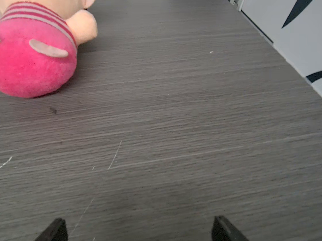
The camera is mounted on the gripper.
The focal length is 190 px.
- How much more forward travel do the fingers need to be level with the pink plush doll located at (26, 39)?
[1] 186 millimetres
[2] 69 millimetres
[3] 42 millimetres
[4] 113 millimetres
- 4
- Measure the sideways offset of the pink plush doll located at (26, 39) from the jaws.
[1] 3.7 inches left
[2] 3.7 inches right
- 1
